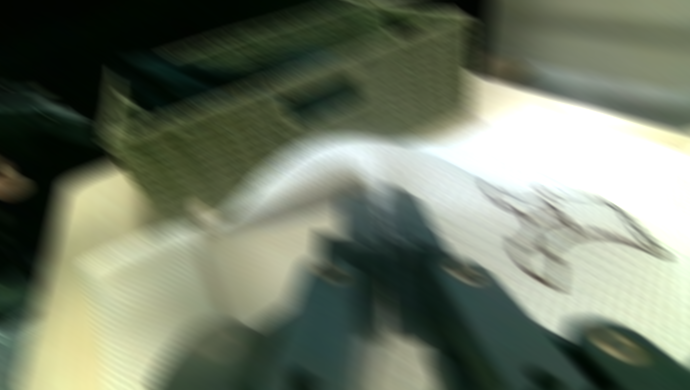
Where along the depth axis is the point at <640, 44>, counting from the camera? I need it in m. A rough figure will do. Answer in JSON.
{"answer_m": 1.12}
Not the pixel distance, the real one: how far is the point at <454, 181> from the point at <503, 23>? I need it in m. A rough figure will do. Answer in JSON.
{"answer_m": 1.57}
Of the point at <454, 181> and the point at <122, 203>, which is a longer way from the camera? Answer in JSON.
{"answer": "point at <122, 203>"}
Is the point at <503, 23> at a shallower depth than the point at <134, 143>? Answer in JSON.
{"answer": false}
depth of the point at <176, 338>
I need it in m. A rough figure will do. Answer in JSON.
{"answer_m": 0.15}
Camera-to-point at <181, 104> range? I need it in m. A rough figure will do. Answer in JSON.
{"answer_m": 0.37}
